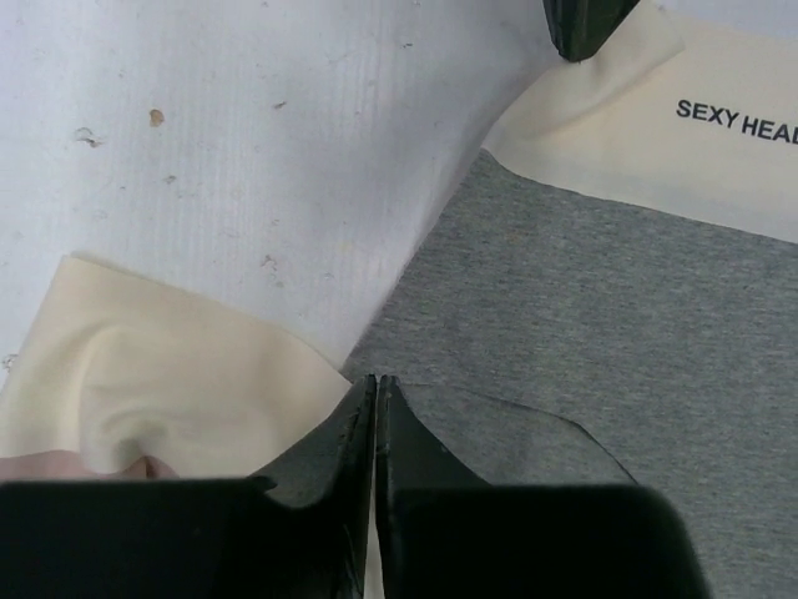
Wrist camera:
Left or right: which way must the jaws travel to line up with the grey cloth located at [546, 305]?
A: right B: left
A
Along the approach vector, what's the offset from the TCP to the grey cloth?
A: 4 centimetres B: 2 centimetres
A
